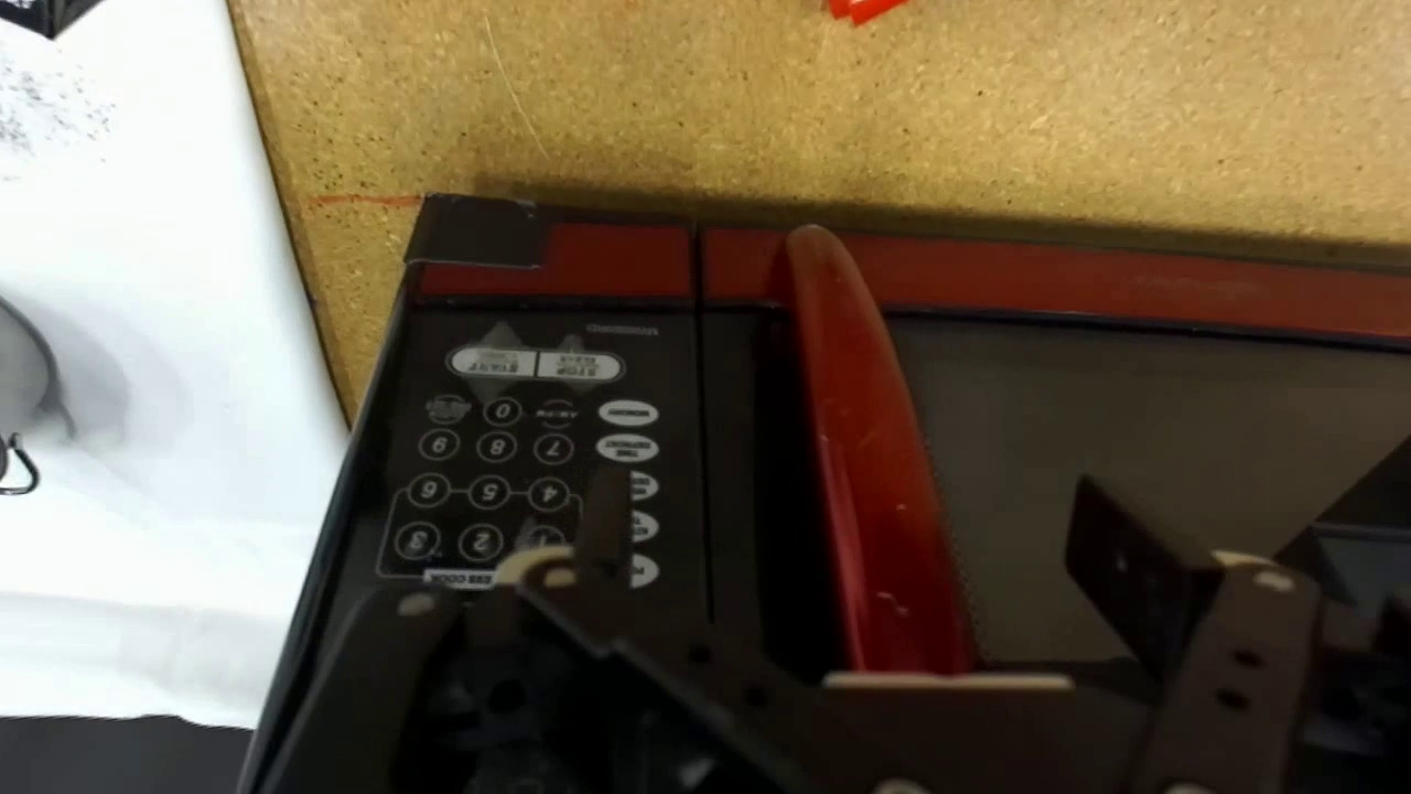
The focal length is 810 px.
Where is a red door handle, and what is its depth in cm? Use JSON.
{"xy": [881, 486], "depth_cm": 17.8}
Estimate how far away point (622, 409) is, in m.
0.238
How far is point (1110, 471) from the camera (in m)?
0.246
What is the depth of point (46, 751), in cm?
52.7
